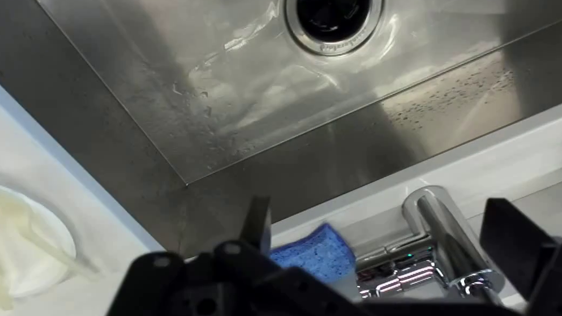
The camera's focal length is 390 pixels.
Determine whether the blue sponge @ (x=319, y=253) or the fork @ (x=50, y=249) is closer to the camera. The fork
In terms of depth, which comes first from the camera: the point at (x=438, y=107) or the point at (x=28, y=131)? The point at (x=28, y=131)
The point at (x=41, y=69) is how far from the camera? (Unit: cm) 38.8cm
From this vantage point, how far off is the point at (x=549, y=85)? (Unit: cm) 42.9cm
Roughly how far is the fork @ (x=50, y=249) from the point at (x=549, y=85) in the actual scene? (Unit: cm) 53.7cm
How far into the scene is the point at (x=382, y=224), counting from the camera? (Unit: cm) 43.4cm
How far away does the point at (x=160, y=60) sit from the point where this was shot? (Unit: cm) 48.1cm
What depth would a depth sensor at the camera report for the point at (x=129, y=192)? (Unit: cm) 43.6cm
